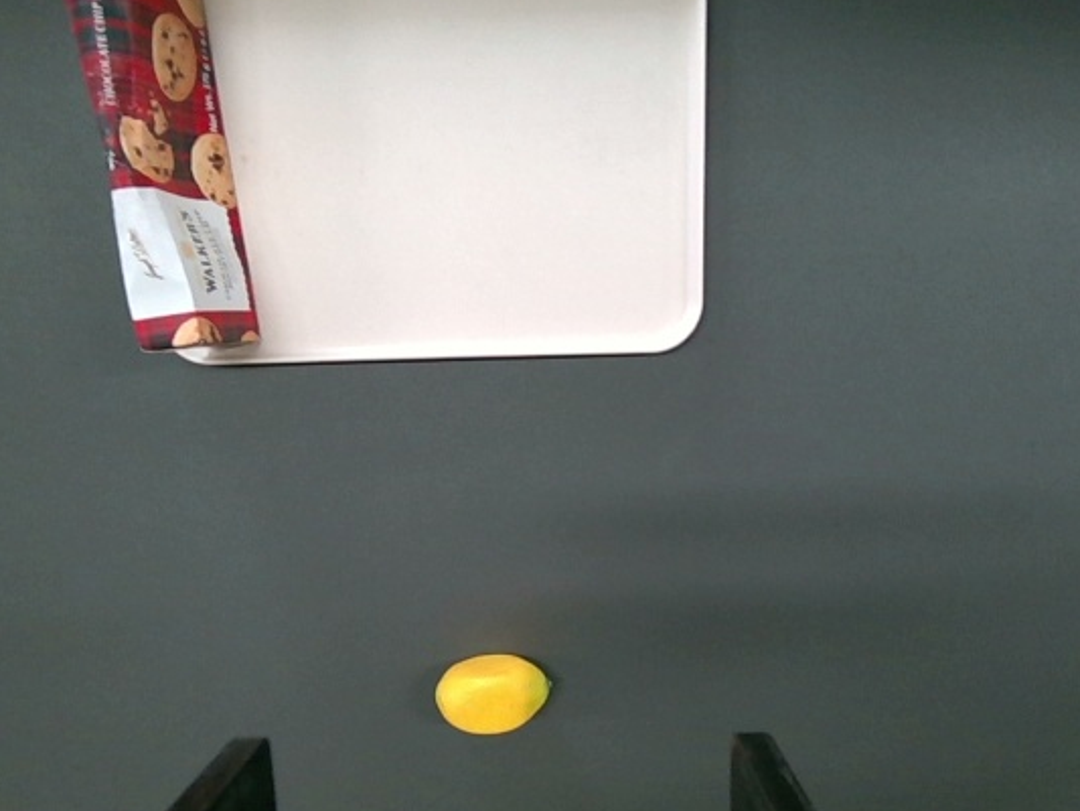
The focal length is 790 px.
For a 1.4 inches opening, is the yellow lemon-like fruit narrow enough? Yes or no?
no
Longest visible extent of the yellow lemon-like fruit? No need to be exact. Say it as you would aloud.
three inches
Work out whether the yellow lemon-like fruit or the red cookie box is the more distant one.
the yellow lemon-like fruit
